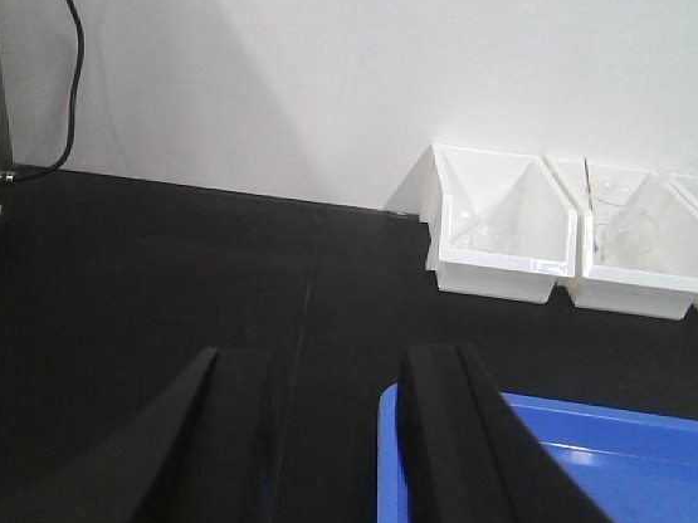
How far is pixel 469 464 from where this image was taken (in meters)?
0.083

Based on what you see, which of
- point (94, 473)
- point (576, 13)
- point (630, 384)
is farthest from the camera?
point (576, 13)

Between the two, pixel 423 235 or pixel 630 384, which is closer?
pixel 630 384

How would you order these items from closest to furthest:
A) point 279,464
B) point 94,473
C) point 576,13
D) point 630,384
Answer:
point 94,473
point 279,464
point 630,384
point 576,13

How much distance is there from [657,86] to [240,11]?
0.553 metres

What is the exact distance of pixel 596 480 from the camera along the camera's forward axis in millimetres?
519

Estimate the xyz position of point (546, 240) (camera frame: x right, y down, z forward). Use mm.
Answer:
(234, -25, 741)

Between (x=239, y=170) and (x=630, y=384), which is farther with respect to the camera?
(x=239, y=170)

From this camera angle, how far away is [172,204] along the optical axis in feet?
2.795

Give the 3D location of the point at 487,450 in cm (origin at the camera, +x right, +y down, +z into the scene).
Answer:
(1.9, 2.5, 8.6)

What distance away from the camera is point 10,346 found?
58.0 cm

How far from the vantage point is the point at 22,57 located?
2.630 ft

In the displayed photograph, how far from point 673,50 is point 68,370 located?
79.8 cm

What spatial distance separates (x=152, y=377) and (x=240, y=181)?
40.0 centimetres

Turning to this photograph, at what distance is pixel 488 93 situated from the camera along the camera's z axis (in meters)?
0.827

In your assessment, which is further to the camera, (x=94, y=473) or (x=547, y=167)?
(x=547, y=167)

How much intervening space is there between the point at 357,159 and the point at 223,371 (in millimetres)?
792

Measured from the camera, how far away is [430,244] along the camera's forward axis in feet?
2.615

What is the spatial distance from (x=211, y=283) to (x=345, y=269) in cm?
16.2

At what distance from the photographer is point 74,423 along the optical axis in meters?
0.513

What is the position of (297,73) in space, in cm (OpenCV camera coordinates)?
(-6.9, -25.0, 81.2)

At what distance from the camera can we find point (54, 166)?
826mm

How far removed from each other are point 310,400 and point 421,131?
44.1cm
